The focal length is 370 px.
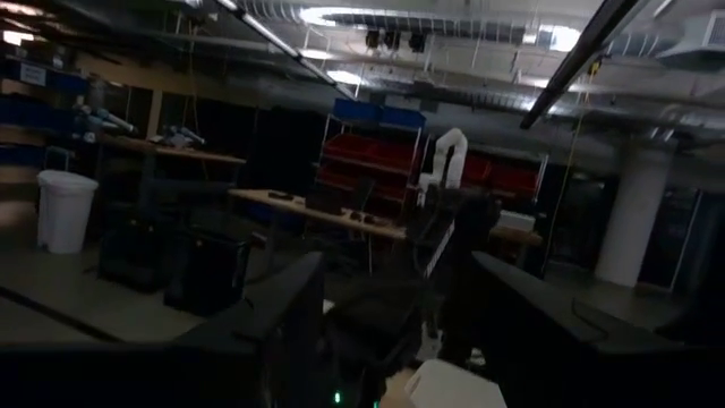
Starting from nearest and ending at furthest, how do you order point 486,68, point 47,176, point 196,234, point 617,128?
1. point 196,234
2. point 47,176
3. point 486,68
4. point 617,128

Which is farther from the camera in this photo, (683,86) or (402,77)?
(402,77)

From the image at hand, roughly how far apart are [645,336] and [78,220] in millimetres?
3757

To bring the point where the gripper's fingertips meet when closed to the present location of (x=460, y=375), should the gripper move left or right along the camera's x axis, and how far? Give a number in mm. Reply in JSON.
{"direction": "right", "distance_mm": 140}

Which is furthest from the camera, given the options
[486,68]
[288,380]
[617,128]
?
[617,128]

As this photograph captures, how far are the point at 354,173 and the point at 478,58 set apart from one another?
1.834 metres

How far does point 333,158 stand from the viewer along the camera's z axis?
3.829 meters

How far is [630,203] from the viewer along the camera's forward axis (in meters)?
4.524

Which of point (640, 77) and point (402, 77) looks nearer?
point (640, 77)

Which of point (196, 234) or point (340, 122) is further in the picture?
point (340, 122)

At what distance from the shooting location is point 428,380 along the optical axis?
22.60 inches

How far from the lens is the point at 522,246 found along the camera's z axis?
251.3cm

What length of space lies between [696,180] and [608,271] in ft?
4.848

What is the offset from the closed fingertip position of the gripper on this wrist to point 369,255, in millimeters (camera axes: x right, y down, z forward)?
(36, 434, 3346)

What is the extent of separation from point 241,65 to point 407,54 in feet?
7.161

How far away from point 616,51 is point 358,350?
3842 mm

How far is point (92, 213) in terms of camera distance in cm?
314.0

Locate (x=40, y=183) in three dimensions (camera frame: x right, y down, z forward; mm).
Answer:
(-2518, -188, 2814)

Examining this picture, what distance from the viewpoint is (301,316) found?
81mm

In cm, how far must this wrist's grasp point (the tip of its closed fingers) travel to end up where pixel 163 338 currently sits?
243.0

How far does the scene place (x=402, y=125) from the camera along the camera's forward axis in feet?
12.290

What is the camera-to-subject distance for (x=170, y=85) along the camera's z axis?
484.9cm

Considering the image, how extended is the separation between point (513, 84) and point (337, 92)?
2.056m

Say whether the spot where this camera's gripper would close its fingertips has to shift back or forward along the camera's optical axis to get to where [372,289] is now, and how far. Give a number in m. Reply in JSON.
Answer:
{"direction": "forward", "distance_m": 0.266}

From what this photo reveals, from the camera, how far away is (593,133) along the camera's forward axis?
179.03 inches

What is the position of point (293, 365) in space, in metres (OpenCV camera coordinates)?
(-0.015, 0.033, 0.076)

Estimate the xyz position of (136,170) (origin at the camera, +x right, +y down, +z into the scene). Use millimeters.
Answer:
(-2082, -335, 3319)
